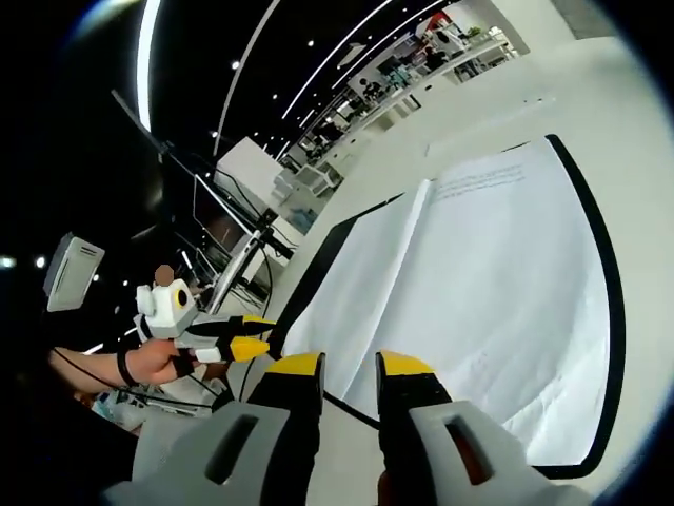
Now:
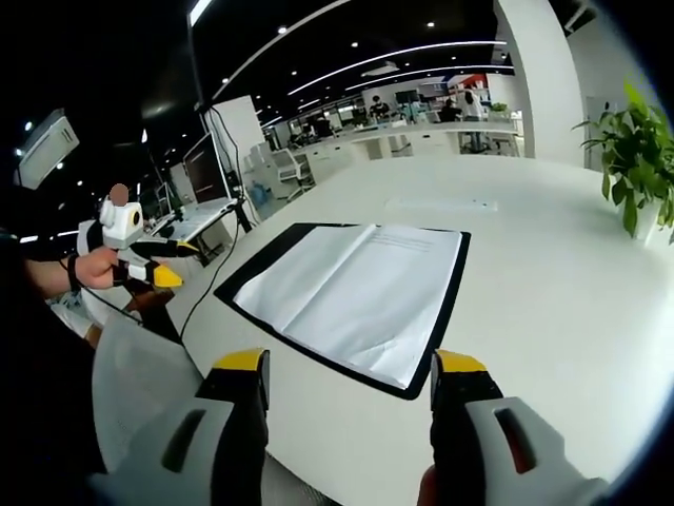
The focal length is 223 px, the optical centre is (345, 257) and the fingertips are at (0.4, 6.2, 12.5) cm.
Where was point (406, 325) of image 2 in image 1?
[570, 335]
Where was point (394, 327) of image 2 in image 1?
[547, 341]
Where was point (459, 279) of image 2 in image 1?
[591, 197]
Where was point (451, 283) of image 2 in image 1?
[585, 206]
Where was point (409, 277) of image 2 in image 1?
[522, 227]
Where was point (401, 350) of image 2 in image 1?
[574, 395]
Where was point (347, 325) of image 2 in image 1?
[456, 370]
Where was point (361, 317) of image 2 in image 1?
[478, 341]
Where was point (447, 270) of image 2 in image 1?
[568, 189]
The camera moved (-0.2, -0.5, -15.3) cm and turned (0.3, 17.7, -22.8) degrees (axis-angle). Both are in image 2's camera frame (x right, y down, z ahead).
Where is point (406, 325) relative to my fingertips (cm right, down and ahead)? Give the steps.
Match in image 1: (570, 335)
Lens distortion: too large to triangulate
Depth: about 24.7 cm
Right of the camera: about 7.2 cm
Down from the camera: about 8.0 cm
From the fingertips = (right, down, depth) - fingertips = (7.2, 8.0, 24.7) - (0.4, 6.2, 12.5) = (6.8, 1.8, 12.2) cm
Would the fingertips close on that exact spot? no
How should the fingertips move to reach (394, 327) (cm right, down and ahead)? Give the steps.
Match in image 1: (547, 341)
Lens distortion: too large to triangulate
Depth: about 25.1 cm
Right of the camera: about 5.8 cm
Down from the camera: about 8.3 cm
From the fingertips = (right, down, depth) - fingertips = (5.8, 8.3, 25.1) - (0.4, 6.2, 12.5) = (5.4, 2.1, 12.6) cm
Would the fingertips close on that exact spot? no
